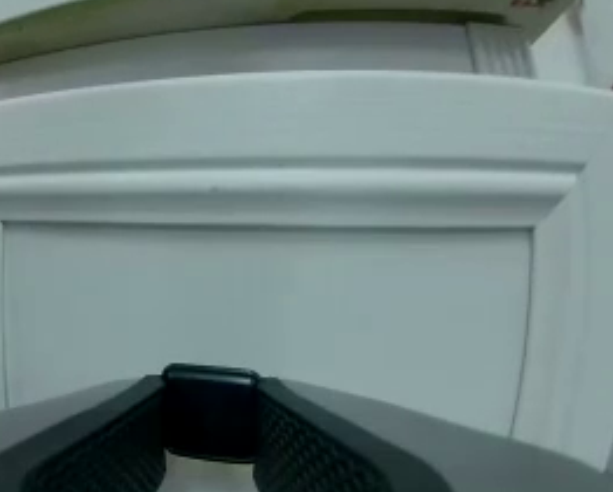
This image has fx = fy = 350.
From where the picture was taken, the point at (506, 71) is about 230 millimeters away.
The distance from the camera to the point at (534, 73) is 232 millimeters.
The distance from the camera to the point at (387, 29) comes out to 228 millimeters.
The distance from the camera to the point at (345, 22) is 228 millimeters.
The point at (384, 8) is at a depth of 219 millimeters.
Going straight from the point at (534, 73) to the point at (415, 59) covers 93 millimeters.
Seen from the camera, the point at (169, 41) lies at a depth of 223 millimeters.
